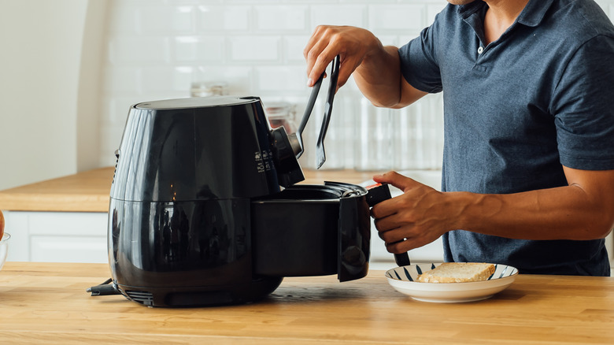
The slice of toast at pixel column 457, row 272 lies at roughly 1.818 m from the camera.
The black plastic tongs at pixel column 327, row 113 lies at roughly 1.803 m from the camera.
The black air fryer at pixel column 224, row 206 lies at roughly 1.736 m from the camera.
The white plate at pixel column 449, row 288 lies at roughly 1.748 m from the camera.
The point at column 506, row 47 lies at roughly 2.124 m from the camera.
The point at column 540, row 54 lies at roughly 2.048 m from the camera.
